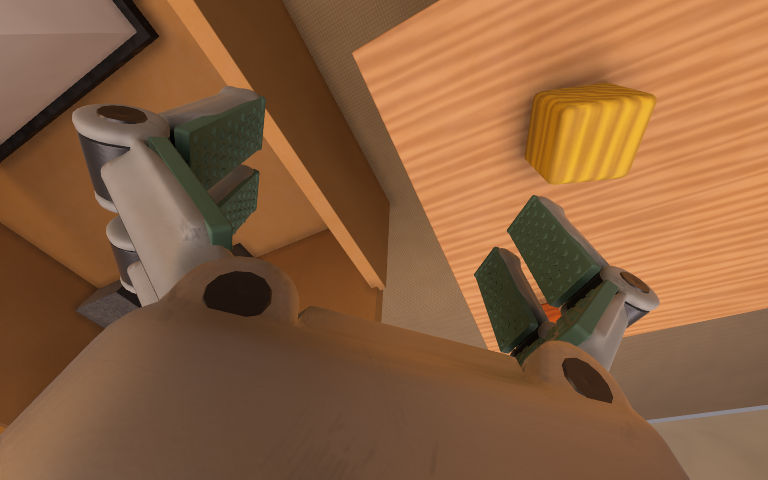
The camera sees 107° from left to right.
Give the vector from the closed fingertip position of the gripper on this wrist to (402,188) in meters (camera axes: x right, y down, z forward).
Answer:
(0.076, -0.200, 1.079)

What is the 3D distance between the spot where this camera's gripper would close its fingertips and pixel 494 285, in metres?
0.061

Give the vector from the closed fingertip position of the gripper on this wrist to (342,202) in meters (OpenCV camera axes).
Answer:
(-0.112, -0.082, 0.628)

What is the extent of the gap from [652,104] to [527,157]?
0.115 metres

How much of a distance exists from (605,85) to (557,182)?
0.110 m

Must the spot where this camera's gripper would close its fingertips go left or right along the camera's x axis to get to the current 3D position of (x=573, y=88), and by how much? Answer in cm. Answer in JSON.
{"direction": "right", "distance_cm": 19.7}

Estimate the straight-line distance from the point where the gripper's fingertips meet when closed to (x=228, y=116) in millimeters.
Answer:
68

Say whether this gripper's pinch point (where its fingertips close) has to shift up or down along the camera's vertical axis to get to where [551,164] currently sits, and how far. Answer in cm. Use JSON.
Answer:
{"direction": "up", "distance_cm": 5.9}

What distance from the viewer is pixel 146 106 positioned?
3.324 feet

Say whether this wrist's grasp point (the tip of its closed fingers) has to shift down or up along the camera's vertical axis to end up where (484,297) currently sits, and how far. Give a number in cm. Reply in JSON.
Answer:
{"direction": "down", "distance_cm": 4.4}

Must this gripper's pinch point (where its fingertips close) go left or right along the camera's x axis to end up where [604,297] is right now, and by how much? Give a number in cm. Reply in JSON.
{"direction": "right", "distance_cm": 5.4}

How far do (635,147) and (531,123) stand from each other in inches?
3.94

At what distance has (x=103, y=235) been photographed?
137.1 cm

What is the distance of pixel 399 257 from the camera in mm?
1432

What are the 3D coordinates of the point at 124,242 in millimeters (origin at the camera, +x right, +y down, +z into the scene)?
(-67, 1, 74)

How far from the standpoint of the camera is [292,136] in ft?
2.039

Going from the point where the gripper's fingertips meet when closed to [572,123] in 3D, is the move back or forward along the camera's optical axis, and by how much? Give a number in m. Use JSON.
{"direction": "forward", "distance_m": 0.135}

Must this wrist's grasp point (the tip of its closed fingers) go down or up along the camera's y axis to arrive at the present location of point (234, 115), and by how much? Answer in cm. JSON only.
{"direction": "up", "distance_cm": 2.0}

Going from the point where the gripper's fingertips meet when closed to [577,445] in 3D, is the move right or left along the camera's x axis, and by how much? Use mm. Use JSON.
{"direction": "right", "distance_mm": 22}

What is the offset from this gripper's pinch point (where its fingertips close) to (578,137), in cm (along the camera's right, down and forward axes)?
(18.1, -7.9, 14.2)
